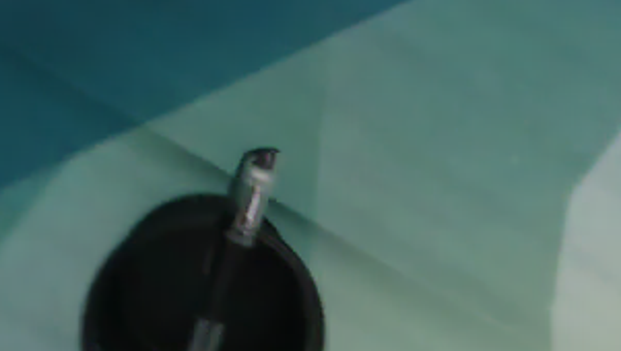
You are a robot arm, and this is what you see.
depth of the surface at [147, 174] 41.6 cm
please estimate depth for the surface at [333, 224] 42.6 cm
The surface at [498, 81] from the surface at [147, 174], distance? 16.5 cm
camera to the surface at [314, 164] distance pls 42.3 cm
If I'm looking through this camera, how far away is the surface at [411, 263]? 43.1 cm
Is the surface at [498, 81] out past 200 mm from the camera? Yes
